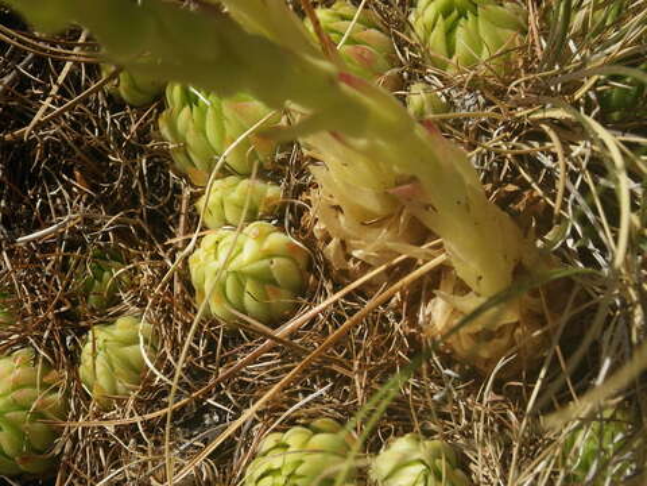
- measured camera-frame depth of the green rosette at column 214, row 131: 26.2 cm
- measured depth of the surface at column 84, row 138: 29.1 cm
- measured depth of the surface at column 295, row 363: 25.2 cm
